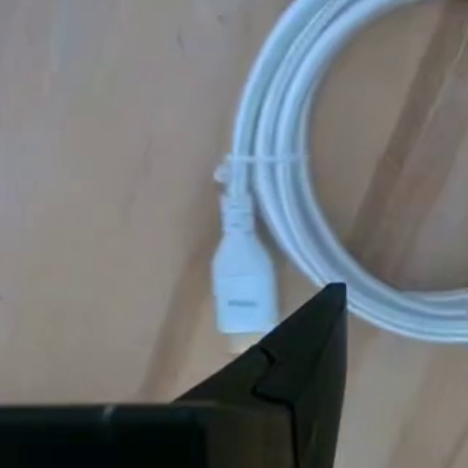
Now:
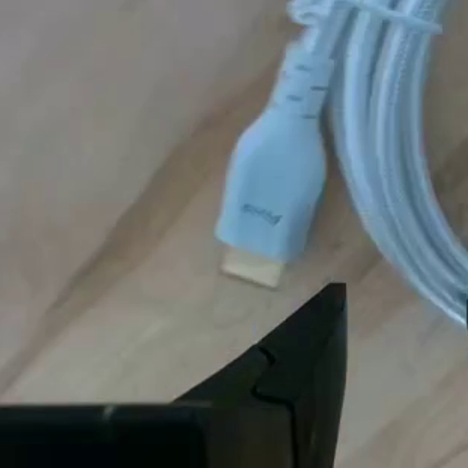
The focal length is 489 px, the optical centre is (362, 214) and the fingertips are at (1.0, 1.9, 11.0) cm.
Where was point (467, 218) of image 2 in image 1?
[385, 262]
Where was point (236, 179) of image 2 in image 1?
[219, 287]
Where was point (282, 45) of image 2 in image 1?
[217, 199]
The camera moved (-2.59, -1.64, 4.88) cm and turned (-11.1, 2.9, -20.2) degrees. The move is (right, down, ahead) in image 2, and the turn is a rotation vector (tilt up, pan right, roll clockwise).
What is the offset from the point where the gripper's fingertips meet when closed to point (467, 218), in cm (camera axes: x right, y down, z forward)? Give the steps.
Match in image 1: (385, 262)
Lens distortion: small
With the camera's turn undone = (385, 262) rotated by (11.1, -2.9, 20.2) degrees = (359, 170)
Parallax in x = 359 - 467 = -108 px
Pixels from centre = 359 - 362 = -3 px
Depth = (focal length * move right - pixels from centre * move ahead) / parallax = (489 * (-2.59) - (-3) * 4.88) / (-108) = (-1266.51 - (-14.64)) / (-108) = -1251.87 / (-108) = 11.6 cm
Right of the camera = (x - centre x) * depth / focal length = (467 - 362) * 11.6 / 489 = 2.5 cm
Down from the camera = (y - centre y) * depth / focal length = (218 - 214) * 11.6 / 489 = 0.1 cm
Offset = (right, down, depth) - fingertips = (2.5, 0.1, 11.6) - (1.0, 1.9, 11.0) = (1.5, -1.8, 0.6) cm
Is that point where the fingertips would close? maybe
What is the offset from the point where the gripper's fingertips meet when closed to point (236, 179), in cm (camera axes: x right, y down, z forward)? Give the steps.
Match in image 1: (219, 287)
Lens distortion: small
With the camera's turn undone = (219, 287) rotated by (11.1, -2.9, 20.2) degrees = (192, 135)
Parallax in x = 192 - 236 = -44 px
Pixels from centre = 192 - 362 = -170 px
Depth = (focal length * move right - pixels from centre * move ahead) / parallax = (489 * (-2.59) - (-170) * 4.88) / (-44) = (-1266.51 - (-829.6)) / (-44) = -436.91 / (-44) = 9.9 cm
Right of the camera = (x - centre x) * depth / focal length = (236 - 362) * 9.9 / 489 = -2.6 cm
Down from the camera = (y - centre y) * depth / focal length = (179 - 214) * 9.9 / 489 = -0.7 cm
Offset = (right, down, depth) - fingertips = (-2.6, -0.7, 9.9) - (1.0, 1.9, 11.0) = (-3.6, -2.6, -1.1) cm
Is that point where the fingertips would close? no
